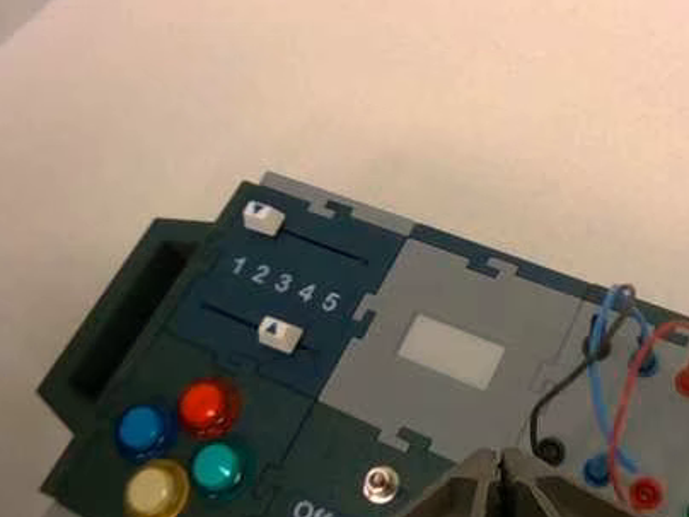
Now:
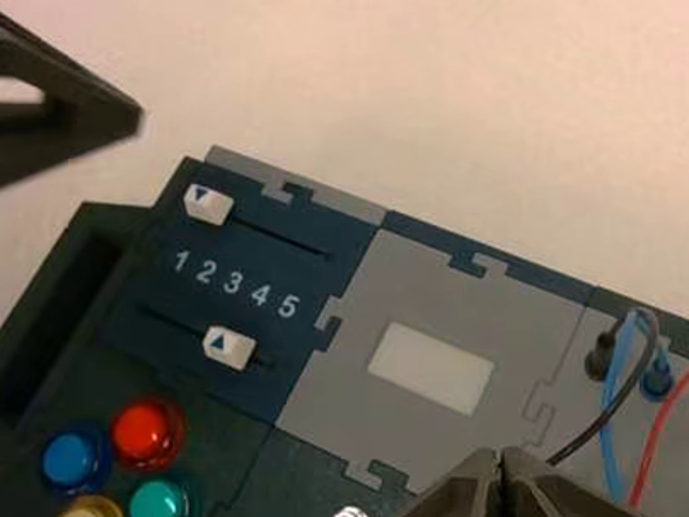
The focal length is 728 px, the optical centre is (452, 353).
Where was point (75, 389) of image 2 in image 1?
[147, 372]
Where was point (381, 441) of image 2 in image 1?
[409, 411]
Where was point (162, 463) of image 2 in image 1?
[221, 431]
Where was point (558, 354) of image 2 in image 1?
[559, 339]
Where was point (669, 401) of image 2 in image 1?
[652, 376]
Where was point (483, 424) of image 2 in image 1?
[494, 398]
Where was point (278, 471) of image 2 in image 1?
[320, 437]
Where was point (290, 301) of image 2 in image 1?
[332, 297]
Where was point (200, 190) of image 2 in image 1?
[257, 206]
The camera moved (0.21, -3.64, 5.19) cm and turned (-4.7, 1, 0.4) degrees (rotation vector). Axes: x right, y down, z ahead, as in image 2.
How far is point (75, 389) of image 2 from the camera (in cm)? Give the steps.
Same point in image 1: (147, 372)
Lens distortion: small
Without the rotation = (147, 372) rotated by (4.7, -1, -0.4) degrees = (132, 314)
Parallax in y = 314 − 389 = -75 px
Pixels from centre = 314 − 353 = -39 px
Depth = (focal length × move down − pixels from centre × move ahead) / parallax = (728 × (-3.64) − (-39) × 5.19) / (-75) = (-2649.92 − (-202.41)) / (-75) = -2447.51 / (-75) = 32.6 cm
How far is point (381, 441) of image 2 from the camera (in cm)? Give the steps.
Same point in image 1: (409, 411)
Lens distortion: small
Without the rotation = (409, 411) rotated by (4.7, -1, -0.4) degrees = (397, 352)
Parallax in y = 352 − 441 = -89 px
Pixels from centre = 352 − 353 = -1 px
Depth = (focal length × move down − pixels from centre × move ahead) / parallax = (728 × (-3.64) − (-1) × 5.19) / (-89) = (-2649.92 − (-5.19)) / (-89) = -2644.73 / (-89) = 29.7 cm
